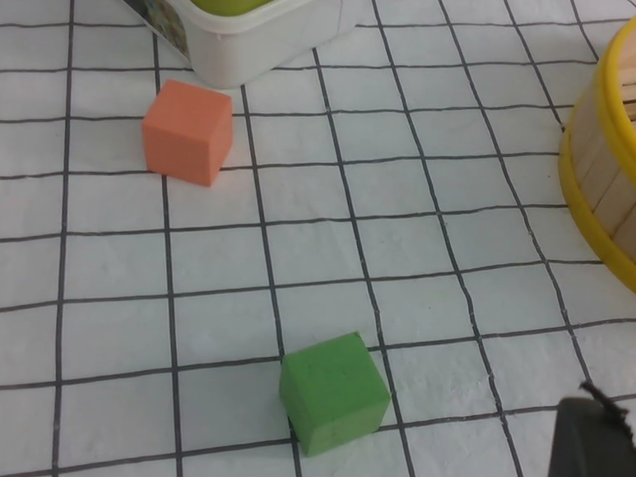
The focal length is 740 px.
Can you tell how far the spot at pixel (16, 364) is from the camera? 0.329 m
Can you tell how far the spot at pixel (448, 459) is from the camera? 0.328 m
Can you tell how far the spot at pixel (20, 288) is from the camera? 0.353 m
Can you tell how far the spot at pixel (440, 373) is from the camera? 0.353 m
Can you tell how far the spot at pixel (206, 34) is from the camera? 0.408 m
